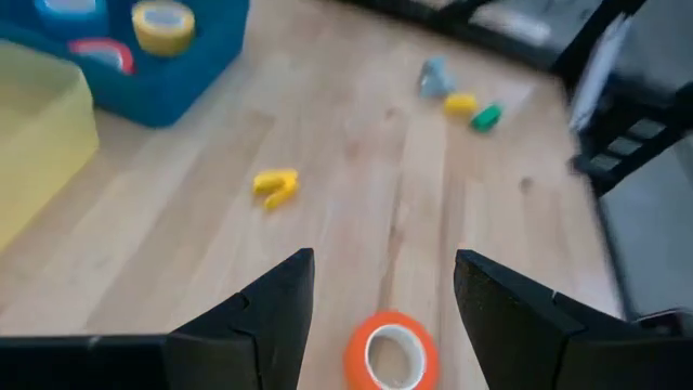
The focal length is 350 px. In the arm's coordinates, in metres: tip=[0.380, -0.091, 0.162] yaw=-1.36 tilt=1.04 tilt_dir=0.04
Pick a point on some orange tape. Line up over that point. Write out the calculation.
Orange tape: pixel (392, 352)
Spot straight below the gripper: (298, 374)
Gap right in the picture ≈ 0.067 m
Gap up in the picture ≈ 0.017 m
Picture right, in the arm's axes = (cos(yaw), sin(yaw)) = (cos(-1.36), sin(-1.36)) = (0.209, -0.978)
Picture up, in the arm's axes = (-sin(yaw), cos(yaw)) = (0.978, 0.209)
Move = gap right × picture right + gap up × picture up = 0.067 × (0.209, -0.978) + 0.017 × (0.978, 0.209) = (0.031, -0.062) m
Target = tip + move = (0.380, -0.091) + (0.031, -0.062) = (0.411, -0.153) m
Distance to move = √(0.031² + (-0.062)²) = 0.069 m
Lined up before moving (within 0.02 m)? 0.069 ≥ 0.02, so no
